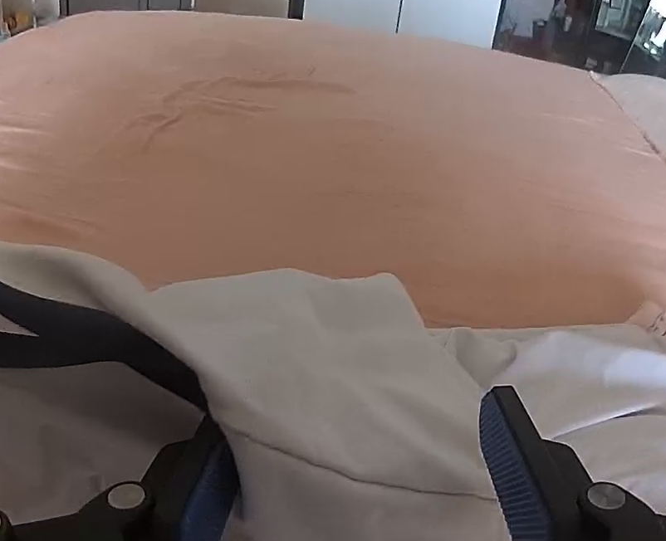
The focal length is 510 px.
What distance separates point <79, 353> from point <188, 372> (cm)? Format: JSON
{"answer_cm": 3.7}

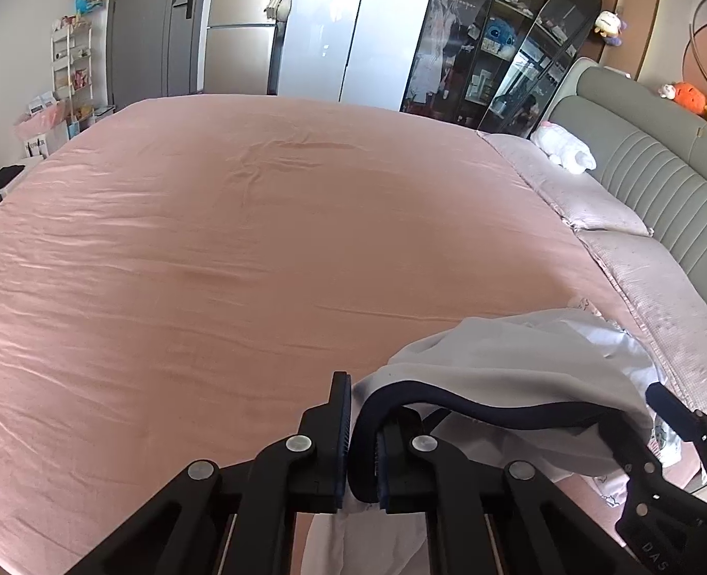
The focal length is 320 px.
What distance separates the pink bed at <260, 233> from the white plush toy at <564, 151> (cm)? Format: JSON
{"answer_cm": 114.0}

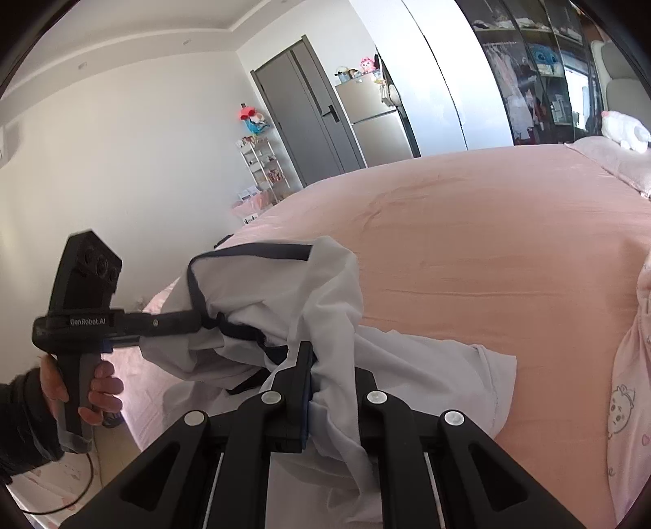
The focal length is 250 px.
What distance separates the grey door at <301, 110> from the fridge at <374, 122> (cm)? Format: JSON
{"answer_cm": 106.4}

